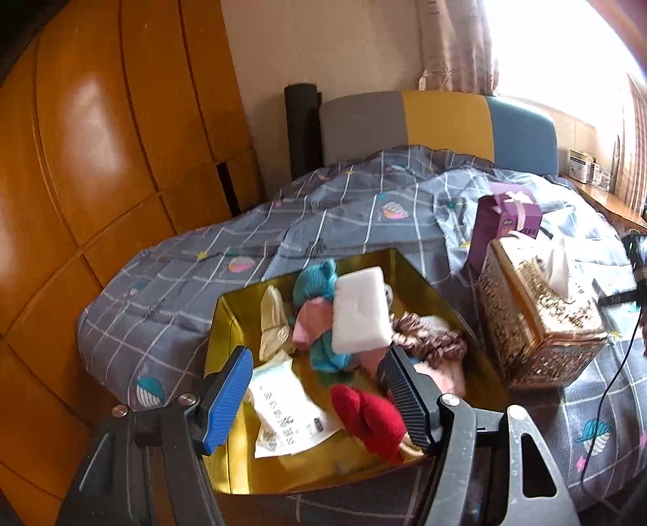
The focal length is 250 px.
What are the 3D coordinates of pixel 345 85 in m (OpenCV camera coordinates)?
(0.144, -1.012, 0.976)

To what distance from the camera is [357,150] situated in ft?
3.12

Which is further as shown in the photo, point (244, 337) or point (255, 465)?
point (244, 337)

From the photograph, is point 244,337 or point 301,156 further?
point 301,156

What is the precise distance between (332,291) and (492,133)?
1022mm

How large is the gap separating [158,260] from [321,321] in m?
0.62

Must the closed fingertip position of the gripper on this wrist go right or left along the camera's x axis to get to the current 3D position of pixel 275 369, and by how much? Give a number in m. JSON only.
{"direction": "left", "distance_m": 0.045}

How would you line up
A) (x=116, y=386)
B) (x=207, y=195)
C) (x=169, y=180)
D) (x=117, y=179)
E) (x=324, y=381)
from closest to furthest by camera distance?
(x=324, y=381) → (x=116, y=386) → (x=117, y=179) → (x=169, y=180) → (x=207, y=195)

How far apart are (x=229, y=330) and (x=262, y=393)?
6.30 inches

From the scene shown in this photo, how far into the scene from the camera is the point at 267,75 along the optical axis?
101.8cm

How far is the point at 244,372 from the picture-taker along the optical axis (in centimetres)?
10.2

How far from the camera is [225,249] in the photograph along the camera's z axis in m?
0.56

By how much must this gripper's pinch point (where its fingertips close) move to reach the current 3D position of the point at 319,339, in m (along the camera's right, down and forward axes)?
(0.002, 0.030, 0.147)

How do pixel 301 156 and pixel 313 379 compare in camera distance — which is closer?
pixel 313 379

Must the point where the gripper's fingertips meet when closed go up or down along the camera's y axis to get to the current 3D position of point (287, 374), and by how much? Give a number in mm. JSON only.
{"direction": "down", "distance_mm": 60}

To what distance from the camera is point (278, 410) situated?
20.3cm

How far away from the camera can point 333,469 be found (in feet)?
0.61

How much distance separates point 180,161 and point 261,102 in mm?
663

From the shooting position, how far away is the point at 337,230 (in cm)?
53.1

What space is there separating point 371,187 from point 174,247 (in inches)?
24.76

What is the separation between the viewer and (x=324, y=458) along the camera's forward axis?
0.643ft

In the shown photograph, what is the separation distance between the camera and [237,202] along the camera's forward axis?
1.21 metres

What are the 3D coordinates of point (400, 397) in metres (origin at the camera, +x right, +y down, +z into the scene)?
(0.033, 0.046, 0.088)

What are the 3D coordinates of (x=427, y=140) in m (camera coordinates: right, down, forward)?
(0.447, -0.580, 0.826)

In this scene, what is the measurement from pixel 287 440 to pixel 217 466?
0.271 ft

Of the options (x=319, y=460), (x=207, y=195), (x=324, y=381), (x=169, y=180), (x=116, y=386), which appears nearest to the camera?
(x=319, y=460)

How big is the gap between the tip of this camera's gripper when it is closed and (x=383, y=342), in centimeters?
11.7
